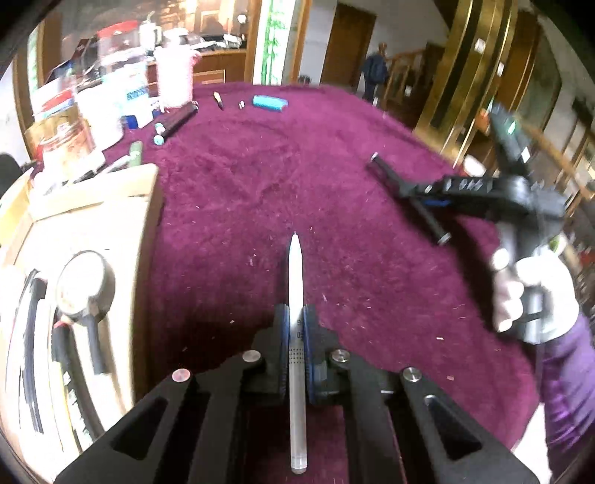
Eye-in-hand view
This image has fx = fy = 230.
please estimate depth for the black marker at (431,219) 213 millimeters
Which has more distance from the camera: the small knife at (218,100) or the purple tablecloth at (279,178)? The small knife
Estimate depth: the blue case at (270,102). 385 millimeters
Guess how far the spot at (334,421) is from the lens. 109 millimeters
